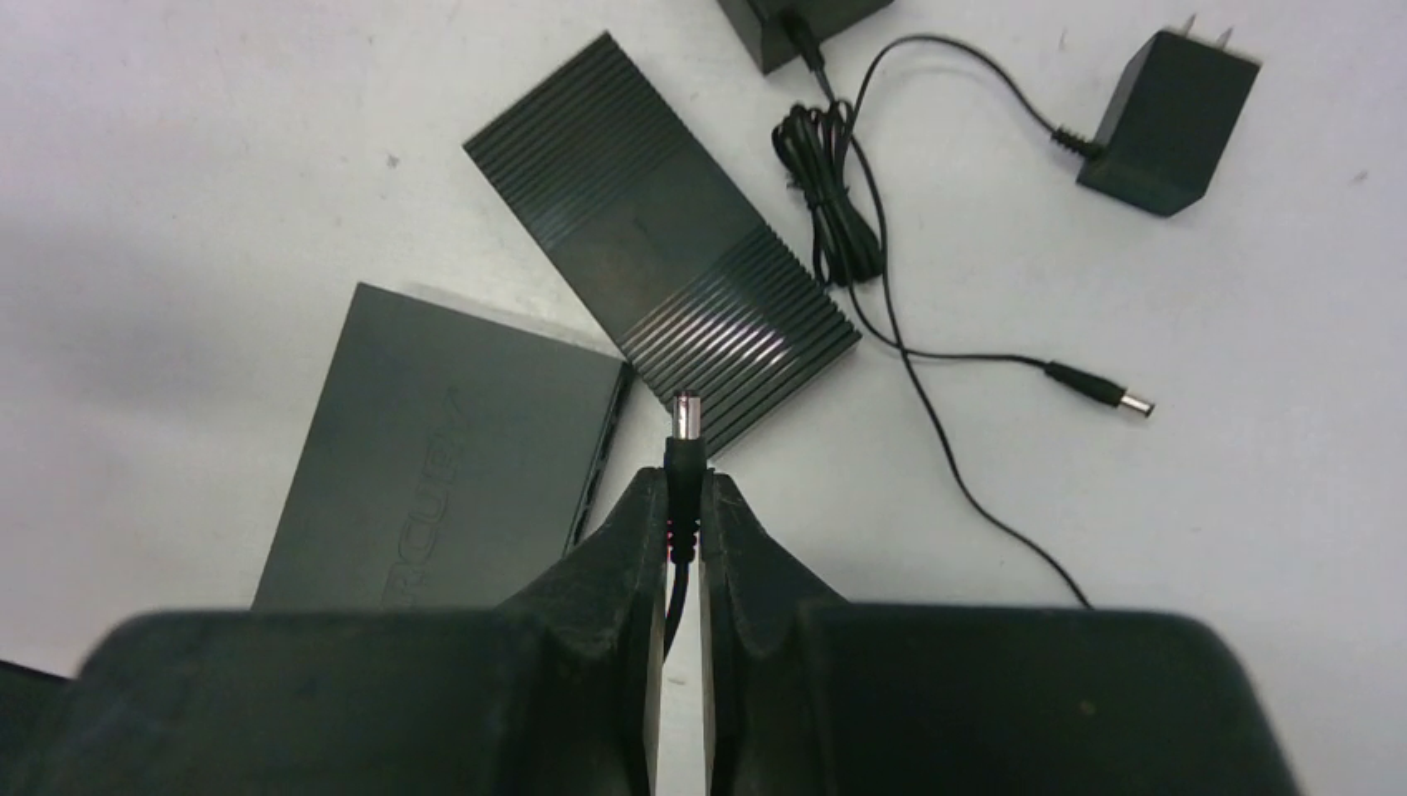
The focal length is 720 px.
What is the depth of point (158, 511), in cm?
27.5
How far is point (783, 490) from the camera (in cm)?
25.6
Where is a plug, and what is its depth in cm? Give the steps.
Position in the image: (1185, 83)
Edges: (1116, 90), (1228, 139)
Span in pixels = √((1228 - 1116)² + (139 - 90)²) = 122 px
Physical span ≈ 3.8 cm
Distance from the camera = focal length · physical span / span in pixels = 720 · 3.8 / 122 = 22.4 cm
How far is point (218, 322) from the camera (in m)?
0.28
